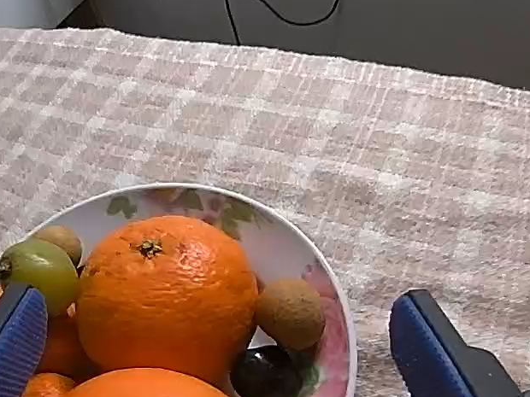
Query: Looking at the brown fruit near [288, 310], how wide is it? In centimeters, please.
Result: 2.8 centimetres.
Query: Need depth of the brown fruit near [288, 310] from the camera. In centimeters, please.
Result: 18.6 centimetres.
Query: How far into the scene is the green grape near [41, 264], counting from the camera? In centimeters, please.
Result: 20.0 centimetres.
